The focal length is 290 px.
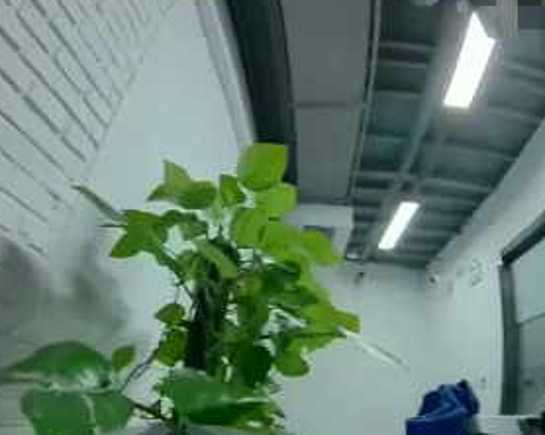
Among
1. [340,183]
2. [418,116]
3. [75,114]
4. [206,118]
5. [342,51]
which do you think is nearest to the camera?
[75,114]

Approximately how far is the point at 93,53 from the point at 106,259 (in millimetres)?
553

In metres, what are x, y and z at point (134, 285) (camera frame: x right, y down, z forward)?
(-0.423, 0.203, 0.829)

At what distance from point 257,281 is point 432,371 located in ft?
14.041

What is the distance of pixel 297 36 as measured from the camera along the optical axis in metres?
1.891

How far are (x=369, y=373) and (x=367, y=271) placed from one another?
158.5cm

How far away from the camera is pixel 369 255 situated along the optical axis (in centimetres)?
472.5

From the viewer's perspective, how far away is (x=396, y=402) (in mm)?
3470

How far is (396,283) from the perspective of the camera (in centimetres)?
461.3

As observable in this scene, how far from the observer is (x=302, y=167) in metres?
3.059

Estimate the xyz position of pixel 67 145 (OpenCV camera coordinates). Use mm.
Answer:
(-443, -185, 565)

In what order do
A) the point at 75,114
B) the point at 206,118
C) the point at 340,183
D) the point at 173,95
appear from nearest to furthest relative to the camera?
the point at 75,114 < the point at 173,95 < the point at 206,118 < the point at 340,183

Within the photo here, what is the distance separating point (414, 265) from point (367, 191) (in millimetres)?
1837

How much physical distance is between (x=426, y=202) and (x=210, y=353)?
3.772 m

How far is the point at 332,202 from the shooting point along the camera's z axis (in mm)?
3571

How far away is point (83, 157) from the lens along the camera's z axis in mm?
618

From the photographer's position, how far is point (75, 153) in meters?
0.592

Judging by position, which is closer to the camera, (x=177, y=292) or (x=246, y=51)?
(x=177, y=292)

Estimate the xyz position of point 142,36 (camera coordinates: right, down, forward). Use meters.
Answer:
(-0.382, -0.624, 0.877)

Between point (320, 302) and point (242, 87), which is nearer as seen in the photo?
point (320, 302)

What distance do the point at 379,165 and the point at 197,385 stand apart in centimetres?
338.2

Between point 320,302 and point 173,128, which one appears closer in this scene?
point 320,302

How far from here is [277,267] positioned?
0.645 m
